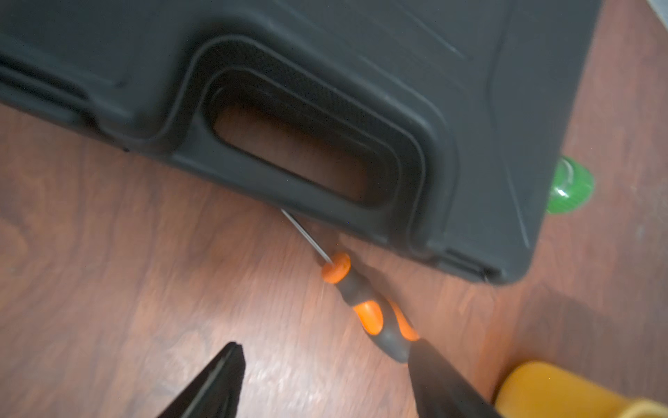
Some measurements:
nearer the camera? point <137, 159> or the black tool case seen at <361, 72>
The black tool case seen at <361, 72>.
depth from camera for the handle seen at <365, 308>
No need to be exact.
Roughly 14 cm from the viewpoint.
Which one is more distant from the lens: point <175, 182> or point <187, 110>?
Point <175, 182> is further away.
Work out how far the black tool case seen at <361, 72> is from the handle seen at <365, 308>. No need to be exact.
11 cm or so.
